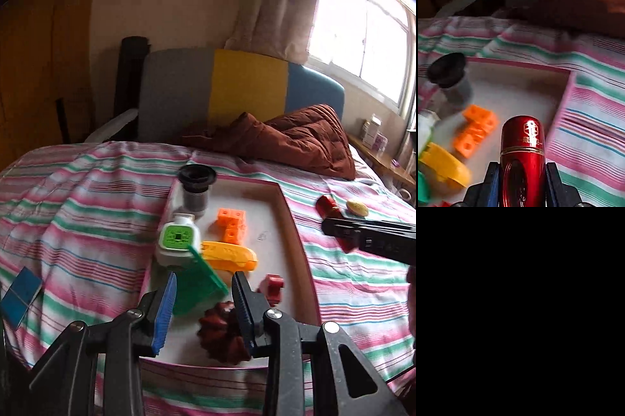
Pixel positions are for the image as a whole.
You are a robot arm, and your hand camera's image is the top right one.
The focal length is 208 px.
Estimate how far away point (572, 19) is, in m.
0.333
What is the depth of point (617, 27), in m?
0.300
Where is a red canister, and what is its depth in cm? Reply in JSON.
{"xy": [523, 174], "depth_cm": 10.4}
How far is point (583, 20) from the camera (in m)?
0.323
